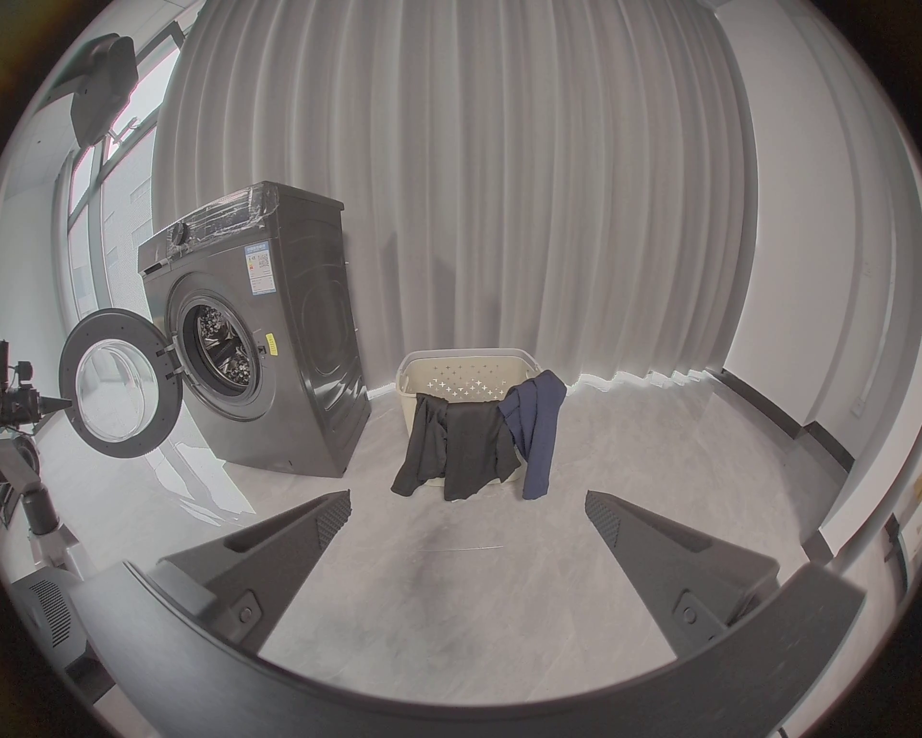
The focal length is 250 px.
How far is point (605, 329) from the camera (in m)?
1.16
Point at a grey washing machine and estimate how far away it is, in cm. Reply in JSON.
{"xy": [245, 280], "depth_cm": 44.1}
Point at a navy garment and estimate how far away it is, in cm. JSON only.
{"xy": [529, 408], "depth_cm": 56.6}
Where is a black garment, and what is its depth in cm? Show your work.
Position in the image: (459, 442)
Endpoints: (409, 444), (516, 456)
Apparent size = sqrt((516 - 409)^2 + (456 - 444)^2) = 108 px
Physical size ≈ 26.5 cm
Depth = focal length * physical size / apparent size = 250 * 26.5 / 108 = 61.3 cm
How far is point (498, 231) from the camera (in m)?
0.92
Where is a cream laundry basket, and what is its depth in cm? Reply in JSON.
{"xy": [456, 375], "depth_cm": 83.2}
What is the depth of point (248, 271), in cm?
43.3
